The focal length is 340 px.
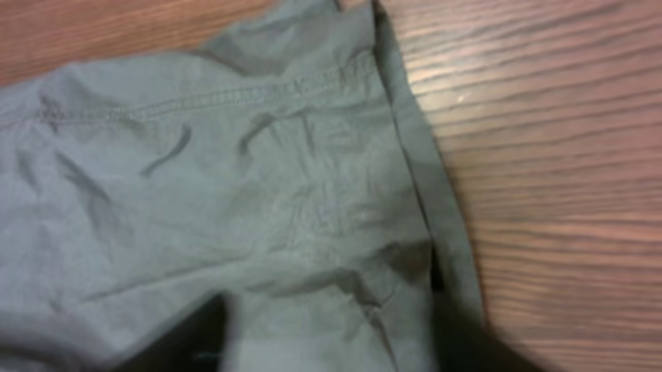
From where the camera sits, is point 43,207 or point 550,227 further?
point 43,207

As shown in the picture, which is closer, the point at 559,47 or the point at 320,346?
the point at 559,47

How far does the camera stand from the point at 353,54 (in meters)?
0.223

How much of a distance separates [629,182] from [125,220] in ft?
1.238

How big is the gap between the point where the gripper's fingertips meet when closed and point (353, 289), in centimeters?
15.8

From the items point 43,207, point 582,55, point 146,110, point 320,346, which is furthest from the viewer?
point 43,207

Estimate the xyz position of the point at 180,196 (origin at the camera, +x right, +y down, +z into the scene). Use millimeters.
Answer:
(-125, 10, 283)

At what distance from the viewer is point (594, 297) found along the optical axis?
0.204 metres

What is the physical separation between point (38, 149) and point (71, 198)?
58mm

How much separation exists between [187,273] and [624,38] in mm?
342

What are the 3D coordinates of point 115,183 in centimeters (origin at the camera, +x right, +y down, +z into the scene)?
(-19.2, -0.1, 30.0)

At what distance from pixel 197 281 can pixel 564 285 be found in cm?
27.4

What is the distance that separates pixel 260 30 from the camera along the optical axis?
23.8 cm

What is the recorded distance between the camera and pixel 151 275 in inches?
11.92

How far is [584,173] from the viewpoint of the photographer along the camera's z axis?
0.644ft

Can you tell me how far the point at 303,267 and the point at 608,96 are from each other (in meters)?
0.221

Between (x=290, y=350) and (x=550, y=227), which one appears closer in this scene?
(x=550, y=227)

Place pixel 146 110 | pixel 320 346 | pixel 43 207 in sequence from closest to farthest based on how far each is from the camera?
pixel 320 346 < pixel 146 110 < pixel 43 207

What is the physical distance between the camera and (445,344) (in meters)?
0.075

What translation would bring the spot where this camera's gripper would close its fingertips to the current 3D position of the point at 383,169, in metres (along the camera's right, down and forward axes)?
(0.038, -0.045, 0.135)

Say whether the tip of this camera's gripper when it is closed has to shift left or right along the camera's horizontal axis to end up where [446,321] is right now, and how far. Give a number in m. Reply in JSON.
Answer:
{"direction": "right", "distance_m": 0.026}

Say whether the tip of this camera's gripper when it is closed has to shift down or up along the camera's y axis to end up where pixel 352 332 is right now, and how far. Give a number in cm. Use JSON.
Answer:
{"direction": "down", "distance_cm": 7.4}

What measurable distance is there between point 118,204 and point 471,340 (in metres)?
0.325

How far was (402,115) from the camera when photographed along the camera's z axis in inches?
8.73

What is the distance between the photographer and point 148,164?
286 mm

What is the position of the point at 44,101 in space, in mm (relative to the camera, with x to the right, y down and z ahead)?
(-265, -78, 311)

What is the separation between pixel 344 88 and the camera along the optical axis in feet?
0.749
